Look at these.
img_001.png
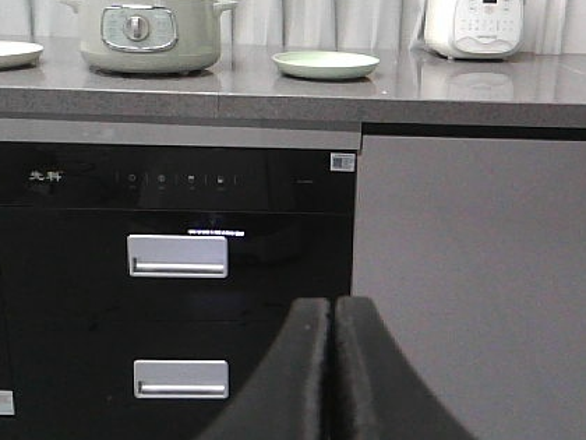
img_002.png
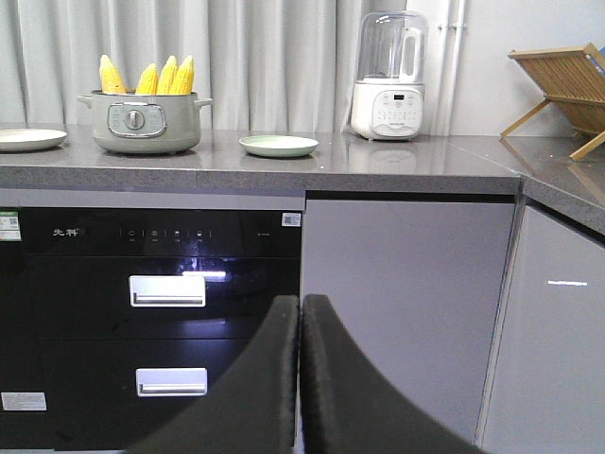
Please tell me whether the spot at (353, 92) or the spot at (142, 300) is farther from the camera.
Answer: the spot at (353, 92)
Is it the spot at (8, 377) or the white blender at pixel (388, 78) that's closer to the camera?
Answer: the spot at (8, 377)
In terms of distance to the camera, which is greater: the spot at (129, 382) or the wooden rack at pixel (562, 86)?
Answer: the wooden rack at pixel (562, 86)
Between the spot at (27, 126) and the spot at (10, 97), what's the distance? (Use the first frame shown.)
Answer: 0.051 m
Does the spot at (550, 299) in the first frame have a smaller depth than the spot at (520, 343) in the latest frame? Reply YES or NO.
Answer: NO
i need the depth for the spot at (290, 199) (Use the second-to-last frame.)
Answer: 1.142 m
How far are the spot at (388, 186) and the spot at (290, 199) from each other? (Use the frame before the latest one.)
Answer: 0.162 m
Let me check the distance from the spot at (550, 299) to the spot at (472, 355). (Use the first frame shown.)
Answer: 0.170 m
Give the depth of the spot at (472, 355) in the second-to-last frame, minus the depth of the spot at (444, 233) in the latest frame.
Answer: 0.198 m
